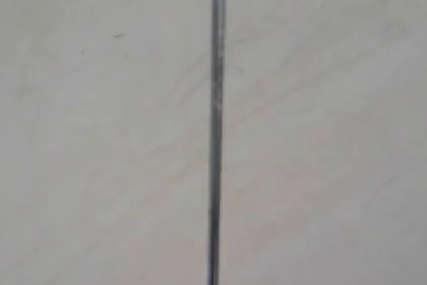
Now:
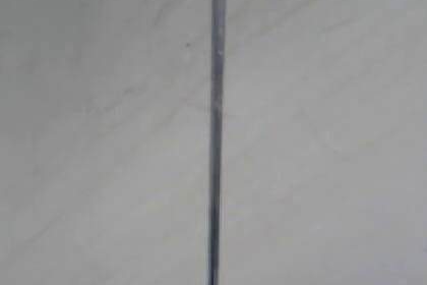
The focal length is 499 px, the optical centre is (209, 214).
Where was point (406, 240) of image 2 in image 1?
[353, 258]
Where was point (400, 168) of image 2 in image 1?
[348, 208]
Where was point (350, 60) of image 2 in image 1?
[314, 135]
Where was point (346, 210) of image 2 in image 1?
[311, 236]
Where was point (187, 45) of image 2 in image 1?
[201, 119]
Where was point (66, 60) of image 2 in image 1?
[112, 126]
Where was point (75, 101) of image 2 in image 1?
[118, 154]
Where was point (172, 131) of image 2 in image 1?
[188, 177]
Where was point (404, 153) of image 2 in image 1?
[351, 198]
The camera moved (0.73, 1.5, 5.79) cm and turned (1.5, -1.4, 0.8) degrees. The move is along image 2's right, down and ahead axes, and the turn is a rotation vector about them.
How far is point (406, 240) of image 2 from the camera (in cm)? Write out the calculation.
In image 1: (353, 258)
Lens distortion: small
With the camera's turn undone = (353, 258) rotated by (-1.5, 1.4, -0.8) degrees = (367, 269)
Shift in x = 367 - 406 = -39 px
Pixels from centre = 367 - 209 = 158 px
Depth = (focal length × move right - pixels from centre × move ahead) / shift = (499 × 0.73 - 158 × 5.79) / (-39) = (364.27 - 914.82) / (-39) = -550.55 / (-39) = 14.1 cm
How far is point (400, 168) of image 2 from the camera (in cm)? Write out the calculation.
In image 1: (348, 208)
Lens distortion: small
With the camera's turn undone = (348, 208) rotated by (-1.5, 1.4, -0.8) degrees = (361, 219)
Shift in y = 219 - 168 = 51 px
Pixels from centre = 219 - 214 = 5 px
Depth = (focal length × move down - pixels from centre × move ahead) / shift = (499 × 1.5 - 5 × 5.79) / 51 = (748.5 - 28.95) / 51 = 719.55 / 51 = 14.1 cm
